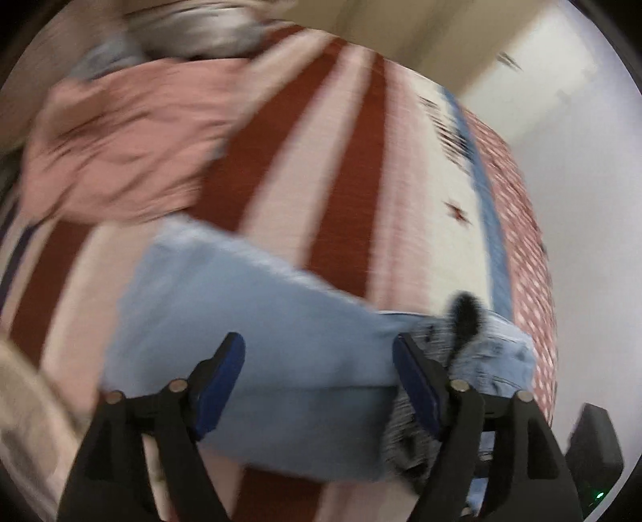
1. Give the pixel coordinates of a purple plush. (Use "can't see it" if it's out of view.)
can't see it
2. How far away from the viewer does the pants near column 249, row 321 sit? (Use "can't see it" if it's out of view.)
17.3 cm
3. Farther one, the surface at column 362, row 456 or the surface at column 448, row 91?
the surface at column 448, row 91
4. 20 cm — is the surface at column 520, row 281 closer than that to the camera? Return a boolean.
false
